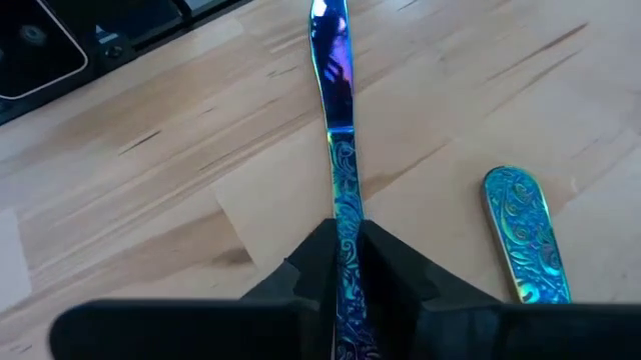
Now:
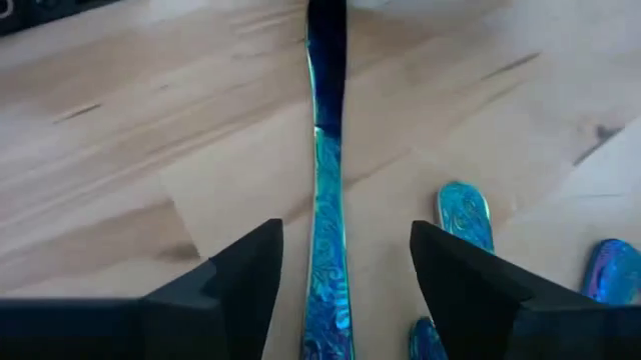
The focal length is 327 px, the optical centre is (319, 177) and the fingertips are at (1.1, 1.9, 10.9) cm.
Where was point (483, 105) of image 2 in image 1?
[526, 86]
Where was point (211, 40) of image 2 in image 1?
[248, 63]
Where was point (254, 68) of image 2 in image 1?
[288, 82]
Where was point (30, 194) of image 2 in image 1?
[106, 215]
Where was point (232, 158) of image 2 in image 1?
[274, 166]
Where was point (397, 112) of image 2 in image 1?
[430, 105]
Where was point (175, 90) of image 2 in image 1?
[219, 111]
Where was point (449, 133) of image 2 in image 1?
[490, 119]
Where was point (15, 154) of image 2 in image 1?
[90, 183]
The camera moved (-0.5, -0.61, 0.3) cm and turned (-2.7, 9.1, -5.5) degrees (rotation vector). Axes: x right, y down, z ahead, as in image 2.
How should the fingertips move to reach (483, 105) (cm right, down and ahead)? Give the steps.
Match in image 1: (526, 86)
Lens distortion: small, but the parallax is too slight for a reliable depth
Depth ≈ 15.4 cm
Right of the camera = (x - centre x) * depth / focal length = (483 - 319) * 15.4 / 327 = 7.7 cm
Down from the camera = (y - centre y) * depth / focal length = (105 - 177) * 15.4 / 327 = -3.4 cm
Offset = (right, down, depth) - fingertips = (7.7, -3.4, 15.4) - (1.1, 1.9, 10.9) = (6.6, -5.3, 4.5) cm
Between the fingers? no
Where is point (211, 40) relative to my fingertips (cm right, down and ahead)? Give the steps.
Match in image 1: (248, 63)
Lens distortion: small
Corrected for the turn = (248, 63) rotated by (2.7, -9.1, 5.5) degrees = (202, 30)
Parallax in y = 30 - 40 = -10 px
Pixels from centre = 30 - 177 = -147 px
Depth = (focal length * move down - pixels from centre * move ahead) / parallax = (327 * (-0.61) - (-147) * 0.3) / (-10) = (-199.47 - (-44.1)) / (-10) = -155.37 / (-10) = 15.5 cm
Right of the camera = (x - centre x) * depth / focal length = (211 - 319) * 15.5 / 327 = -5.1 cm
Down from the camera = (y - centre y) * depth / focal length = (40 - 177) * 15.5 / 327 = -6.5 cm
Offset = (right, down, depth) - fingertips = (-5.1, -6.5, 15.5) - (1.1, 1.9, 10.9) = (-6.2, -8.4, 4.6) cm
Between the fingers? no
